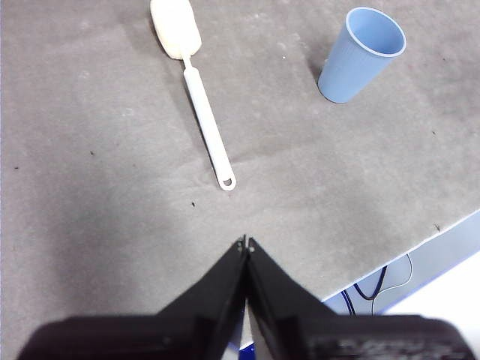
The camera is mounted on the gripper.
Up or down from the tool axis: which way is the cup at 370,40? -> It's up in the gripper's frame.
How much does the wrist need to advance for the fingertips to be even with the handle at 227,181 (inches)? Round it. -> 11 inches ahead.
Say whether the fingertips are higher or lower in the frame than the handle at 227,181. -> The fingertips are lower in the frame.
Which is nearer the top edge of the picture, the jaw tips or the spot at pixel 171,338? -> The jaw tips are nearer the top of the picture than the spot at pixel 171,338.
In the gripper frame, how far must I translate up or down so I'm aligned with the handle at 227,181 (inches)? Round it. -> It's 3 inches down in the gripper's frame.
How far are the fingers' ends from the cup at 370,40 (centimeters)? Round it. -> 44 centimeters in a straight line.
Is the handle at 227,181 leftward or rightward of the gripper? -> Left for the handle at 227,181.
